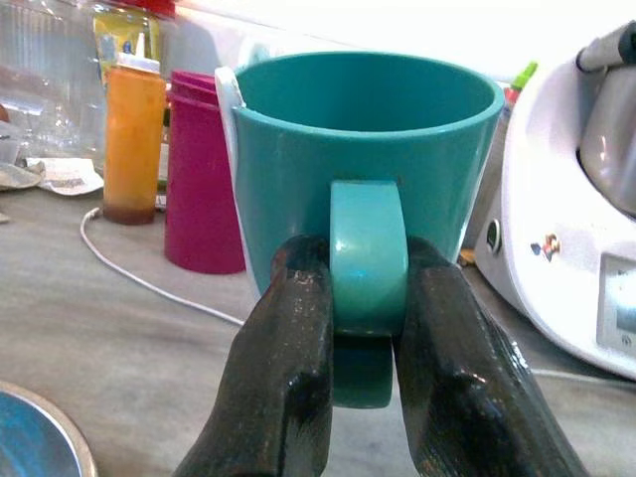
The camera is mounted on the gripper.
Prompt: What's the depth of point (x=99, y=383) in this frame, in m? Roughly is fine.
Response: 0.21 meters

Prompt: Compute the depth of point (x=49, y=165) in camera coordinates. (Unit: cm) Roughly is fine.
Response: 48 centimeters

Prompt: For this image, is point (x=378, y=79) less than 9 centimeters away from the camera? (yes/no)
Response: no

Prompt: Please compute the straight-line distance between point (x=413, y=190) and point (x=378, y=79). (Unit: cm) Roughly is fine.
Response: 7 centimeters

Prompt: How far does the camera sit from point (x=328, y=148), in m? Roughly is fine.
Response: 0.09 meters

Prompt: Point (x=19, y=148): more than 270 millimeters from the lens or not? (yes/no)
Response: yes

